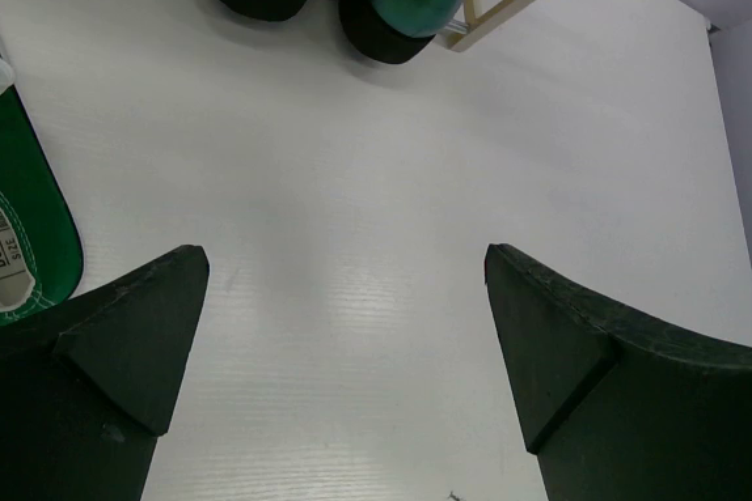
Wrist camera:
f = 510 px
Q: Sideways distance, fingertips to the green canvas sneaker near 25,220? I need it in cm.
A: Left by 15.3 centimeters
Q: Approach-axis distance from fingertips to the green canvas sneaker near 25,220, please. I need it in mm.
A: Approximately 60 millimeters
